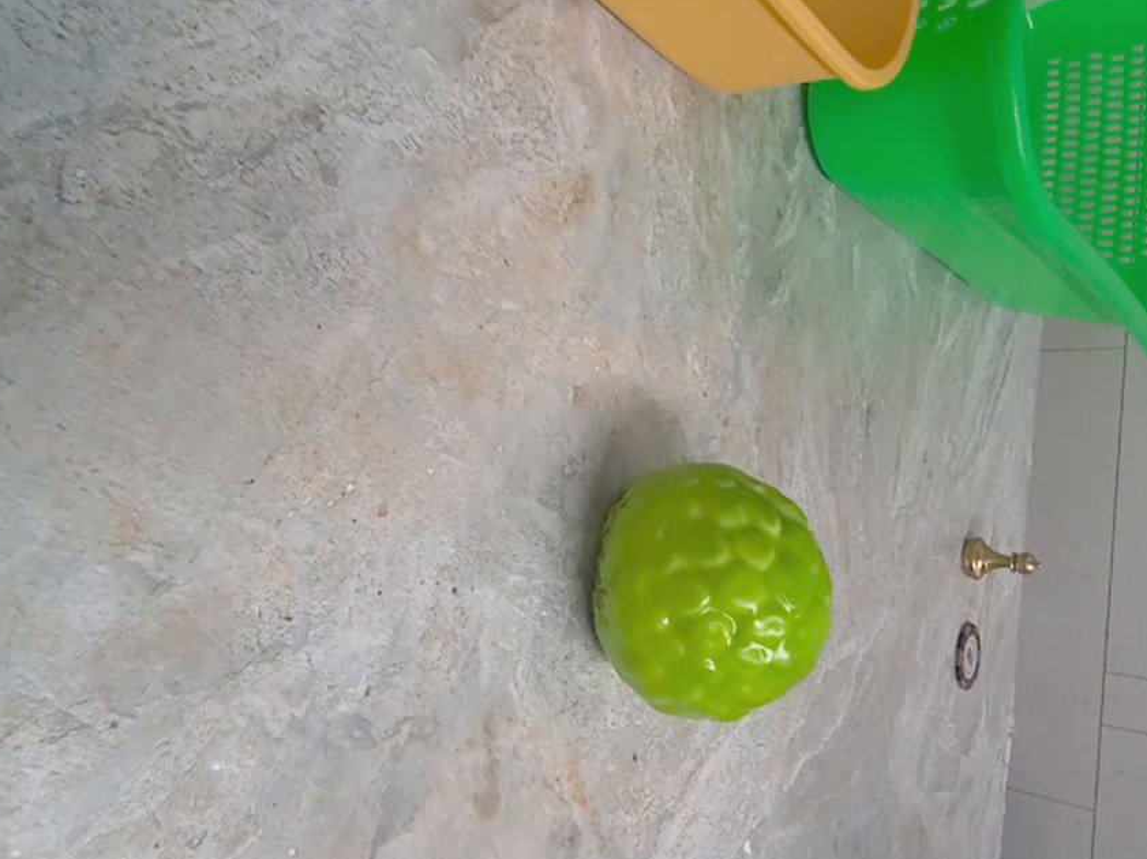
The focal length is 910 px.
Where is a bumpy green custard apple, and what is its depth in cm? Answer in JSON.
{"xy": [708, 573], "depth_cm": 25.9}
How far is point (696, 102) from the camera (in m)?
0.34
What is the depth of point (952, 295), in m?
0.54
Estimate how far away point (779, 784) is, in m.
0.41
